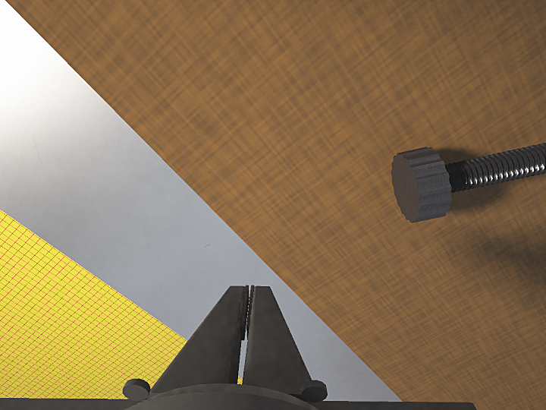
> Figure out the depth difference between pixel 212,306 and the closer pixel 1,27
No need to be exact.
roughly 76 mm
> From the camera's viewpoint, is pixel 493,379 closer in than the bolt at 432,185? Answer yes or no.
no
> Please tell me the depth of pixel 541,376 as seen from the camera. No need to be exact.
roughly 270 mm
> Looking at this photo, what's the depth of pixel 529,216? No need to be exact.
roughly 204 mm
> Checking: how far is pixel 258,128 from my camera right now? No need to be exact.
roughly 176 mm
